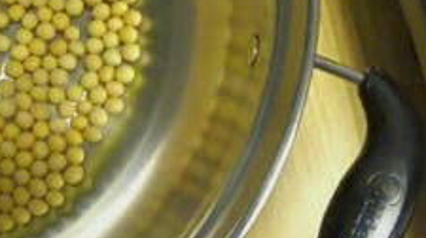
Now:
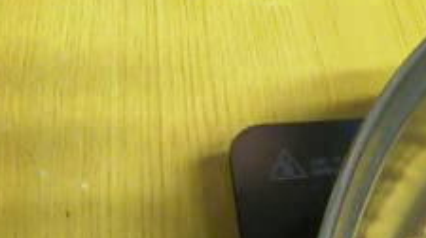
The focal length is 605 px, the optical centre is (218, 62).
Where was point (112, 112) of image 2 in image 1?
out of view
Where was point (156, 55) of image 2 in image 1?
out of view
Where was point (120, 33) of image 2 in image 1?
out of view
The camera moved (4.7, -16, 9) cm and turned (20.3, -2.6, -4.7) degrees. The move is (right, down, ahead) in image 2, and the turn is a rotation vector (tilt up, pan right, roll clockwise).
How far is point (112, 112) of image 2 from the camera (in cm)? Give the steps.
In image 1: out of view, so can't triangulate
Estimated depth ≈ 27.5 cm
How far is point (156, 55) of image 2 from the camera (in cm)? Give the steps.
In image 1: out of view, so can't triangulate
Estimated depth ≈ 29.9 cm
